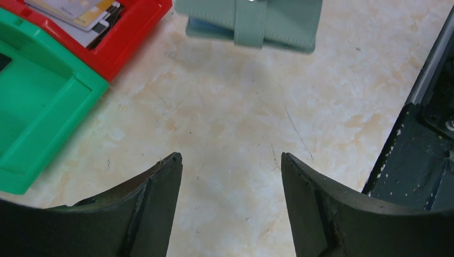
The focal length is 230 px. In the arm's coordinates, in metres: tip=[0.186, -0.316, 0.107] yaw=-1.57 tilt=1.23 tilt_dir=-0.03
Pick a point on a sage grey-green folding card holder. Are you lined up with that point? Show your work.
Sage grey-green folding card holder: pixel (274, 23)
Spot straight below the gripper: (223, 179)
Gap right in the image ~ 0.028 m
Gap up in the image ~ 0.087 m
Image right, in the arm's axes = (cos(yaw), sin(yaw)) = (cos(-1.57), sin(-1.57)) = (0.001, -1.000)
Image up, in the arm's axes = (-sin(yaw), cos(yaw)) = (1.000, 0.001)
Move = gap right * image right + gap up * image up = 0.028 * (0.001, -1.000) + 0.087 * (1.000, 0.001) = (0.087, -0.028) m
New position = tip + move = (0.186, -0.316) + (0.087, -0.028) = (0.273, -0.344) m
Length of the move = sqrt(0.087**2 + (-0.028)**2) = 0.091 m
Lined up (within 0.02 m)? 0.091 >= 0.02, so no
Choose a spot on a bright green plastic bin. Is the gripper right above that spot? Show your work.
Bright green plastic bin: pixel (68, 81)
Spot straight below the gripper: (223, 179)
Gap right in the image ~ -0.141 m
Gap up in the image ~ 0.076 m
Image right, in the arm's axes = (cos(yaw), sin(yaw)) = (cos(-1.57), sin(-1.57)) = (0.001, -1.000)
Image up, in the arm's axes = (-sin(yaw), cos(yaw)) = (1.000, 0.001)
Move = gap right * image right + gap up * image up = -0.141 * (0.001, -1.000) + 0.076 * (1.000, 0.001) = (0.076, 0.141) m
New position = tip + move = (0.186, -0.316) + (0.076, 0.141) = (0.262, -0.175) m
Length of the move = sqrt(0.076**2 + 0.141**2) = 0.160 m
Lined up (within 0.02 m)? 0.160 >= 0.02, so no
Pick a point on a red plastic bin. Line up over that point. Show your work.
Red plastic bin: pixel (144, 12)
Spot straight below the gripper: (223, 179)
Gap right in the image ~ -0.088 m
Gap up in the image ~ 0.166 m
Image right, in the arm's axes = (cos(yaw), sin(yaw)) = (cos(-1.57), sin(-1.57)) = (0.001, -1.000)
Image up, in the arm's axes = (-sin(yaw), cos(yaw)) = (1.000, 0.001)
Move = gap right * image right + gap up * image up = -0.088 * (0.001, -1.000) + 0.166 * (1.000, 0.001) = (0.166, 0.088) m
New position = tip + move = (0.186, -0.316) + (0.166, 0.088) = (0.352, -0.228) m
Length of the move = sqrt(0.166**2 + 0.088**2) = 0.188 m
Lined up before moving (within 0.02 m)? 0.188 >= 0.02, so no
